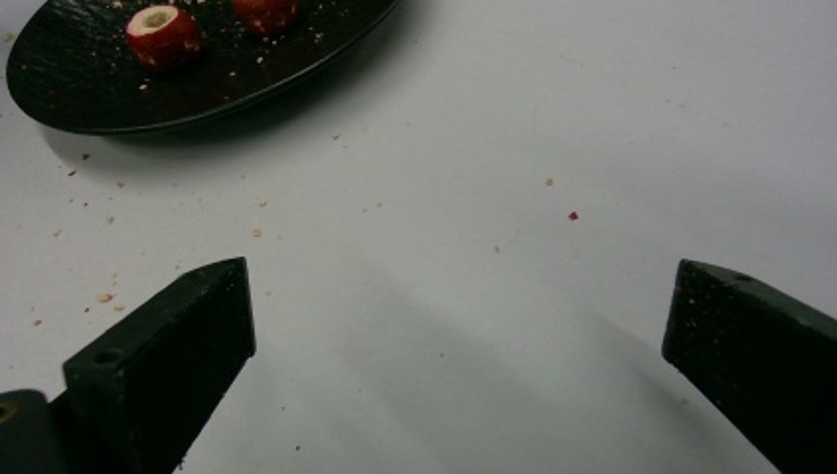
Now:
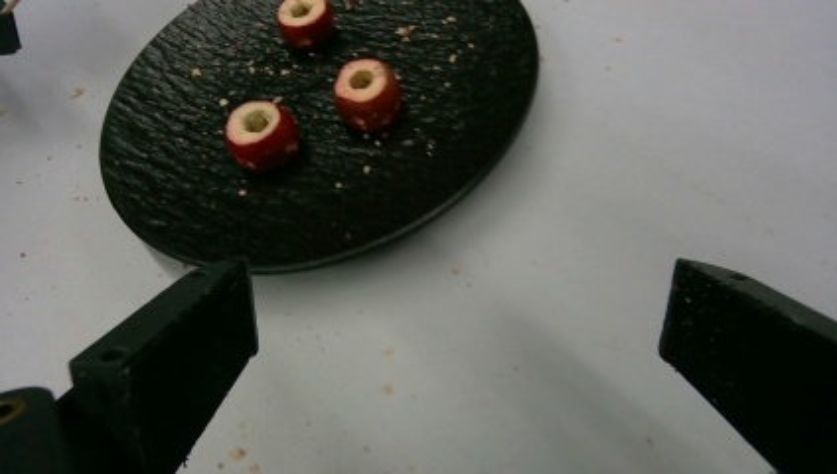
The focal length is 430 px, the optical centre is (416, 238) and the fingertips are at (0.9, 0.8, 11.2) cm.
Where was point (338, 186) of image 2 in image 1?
[232, 75]
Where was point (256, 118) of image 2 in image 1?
[159, 20]
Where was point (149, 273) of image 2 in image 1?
[49, 166]
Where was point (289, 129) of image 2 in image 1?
[187, 26]
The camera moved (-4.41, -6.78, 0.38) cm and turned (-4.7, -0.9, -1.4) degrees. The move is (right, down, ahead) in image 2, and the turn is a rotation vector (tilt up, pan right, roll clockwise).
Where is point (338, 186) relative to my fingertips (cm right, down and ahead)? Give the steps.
Match in image 1: (232, 75)
Lens distortion: small
Without the rotation = (232, 75) rotated by (4.7, 0.9, 1.4) degrees = (238, 30)
Disparity in y = 30 - 186 = -156 px
Pixels from centre = 30 - 238 = -208 px
Depth = (focal length * move down - pixels from centre * move ahead) / disparity = (430 * (-6.78) - (-208) * 0.38) / (-156) = (-2915.4 - (-79.04)) / (-156) = -2836.36 / (-156) = 18.2 cm
Right of the camera = (x - centre x) * depth / focal length = (338 - 416) * 18.2 / 430 = -3.3 cm
Down from the camera = (y - centre y) * depth / focal length = (186 - 238) * 18.2 / 430 = -2.2 cm
Offset = (right, down, depth) - fingertips = (-3.3, -2.2, 18.2) - (0.9, 0.8, 11.2) = (-4.2, -3.0, 7.0) cm
Between the fingers? no
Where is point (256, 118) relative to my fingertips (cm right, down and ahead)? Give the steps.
Match in image 1: (159, 20)
Lens distortion: small
Without the rotation = (159, 20) rotated by (4.7, 0.9, 1.4) degrees = (162, -31)
Disparity in y = -31 - 118 = -149 px
Pixels from centre = -31 - 238 = -269 px
Depth = (focal length * move down - pixels from centre * move ahead) / disparity = (430 * (-6.78) - (-269) * 0.38) / (-149) = (-2915.4 - (-102.22)) / (-149) = -2813.18 / (-149) = 18.9 cm
Right of the camera = (x - centre x) * depth / focal length = (256 - 416) * 18.9 / 430 = -7.0 cm
Down from the camera = (y - centre y) * depth / focal length = (118 - 238) * 18.9 / 430 = -5.3 cm
Offset = (right, down, depth) - fingertips = (-7.0, -5.3, 18.9) - (0.9, 0.8, 11.2) = (-7.9, -6.1, 7.7) cm
Between the fingers? no
